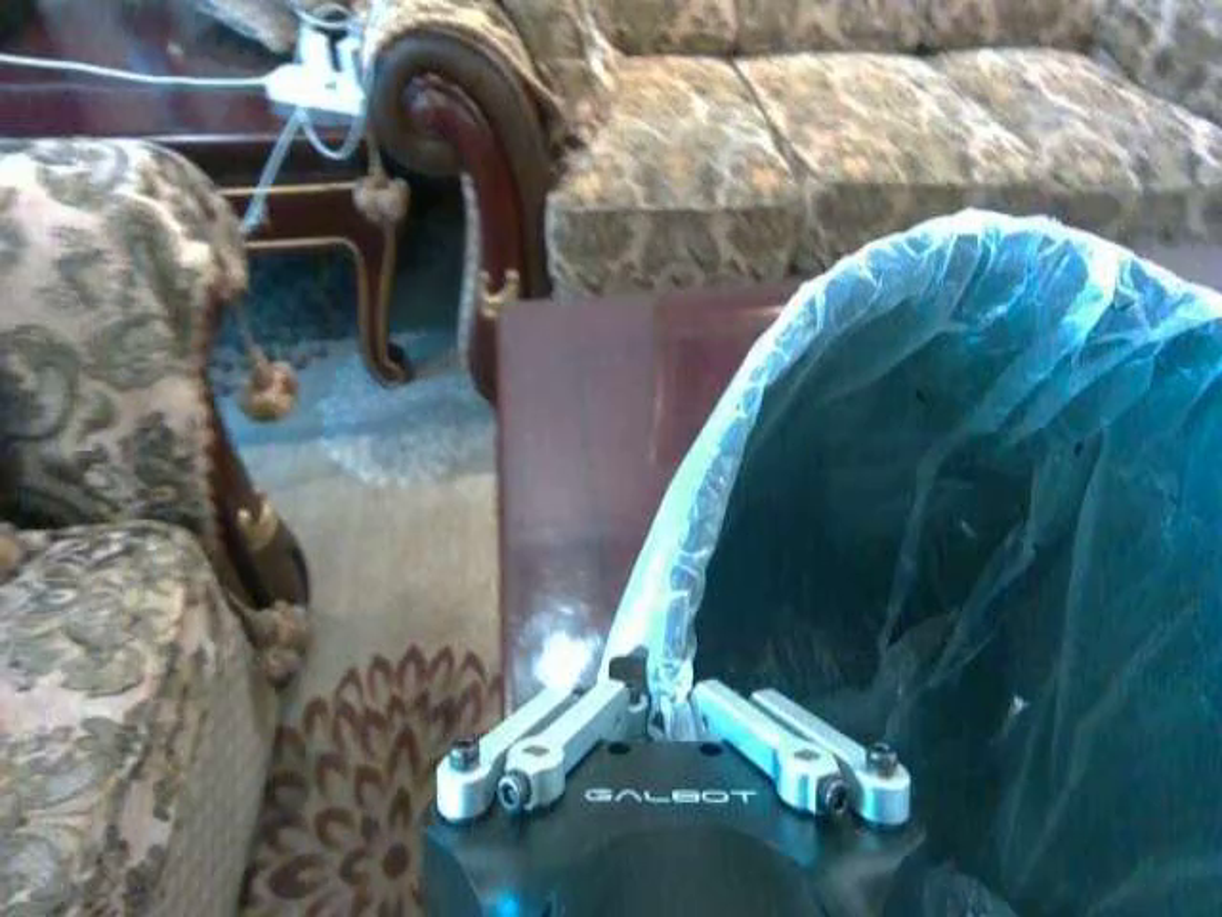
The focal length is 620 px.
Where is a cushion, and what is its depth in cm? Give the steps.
Pixel: (680, 191)
Opposite edges: (561, 180), (784, 161)
Size in pixels = √((784 - 561)² + (180 - 161)²) = 224 px
Physical size ≈ 46.4 cm
Depth = focal length · physical size / size in pixels = 620 · 46.4 / 224 = 128.4 cm
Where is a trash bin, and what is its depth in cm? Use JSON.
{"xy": [940, 520], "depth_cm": 28.3}
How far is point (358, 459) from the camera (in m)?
1.386
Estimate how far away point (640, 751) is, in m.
0.138
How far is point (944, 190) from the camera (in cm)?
126.5
